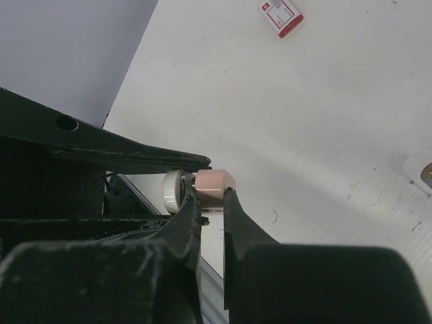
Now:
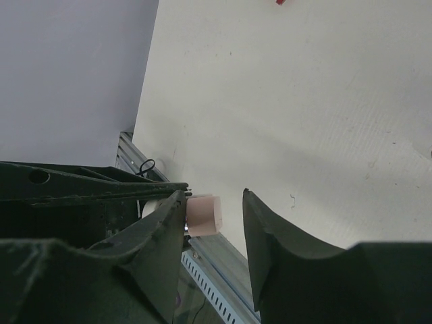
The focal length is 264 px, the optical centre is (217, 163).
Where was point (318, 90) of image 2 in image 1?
[309, 116]
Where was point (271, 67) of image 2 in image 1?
[266, 89]
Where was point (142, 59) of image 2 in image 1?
[122, 63]
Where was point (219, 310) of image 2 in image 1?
out of view
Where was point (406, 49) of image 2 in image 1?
[389, 93]
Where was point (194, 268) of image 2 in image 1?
hidden
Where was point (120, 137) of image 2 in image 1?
hidden
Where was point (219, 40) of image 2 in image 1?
[215, 58]
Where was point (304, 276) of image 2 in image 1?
on the gripper
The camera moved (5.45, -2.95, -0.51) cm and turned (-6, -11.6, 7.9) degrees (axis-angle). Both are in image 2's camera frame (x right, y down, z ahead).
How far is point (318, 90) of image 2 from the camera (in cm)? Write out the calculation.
Same point in image 1: (309, 116)
Lens distortion: small
Without the rotation = (309, 116) rotated by (6, 11.6, -7.9) degrees = (367, 63)
Shift in x = 367 - 318 = 49 px
Pixels from centre = 367 - 217 = 150 px
Depth = (focal length * move right - pixels from centre * move ahead) / shift = (264 * 5.45 - 150 * (-0.51)) / 49 = (1438.8 - (-76.5)) / 49 = 1515.3 / 49 = 30.9 cm
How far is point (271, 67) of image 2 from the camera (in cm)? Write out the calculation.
Same point in image 1: (266, 89)
Lens distortion: small
Without the rotation = (266, 89) rotated by (6, 11.6, -7.9) degrees = (313, 42)
Shift in x = 313 - 271 = 42 px
Pixels from centre = 313 - 217 = 96 px
Depth = (focal length * move right - pixels from centre * move ahead) / shift = (264 * 5.45 - 96 * (-0.51)) / 42 = (1438.8 - (-48.96)) / 42 = 1487.76 / 42 = 35.4 cm
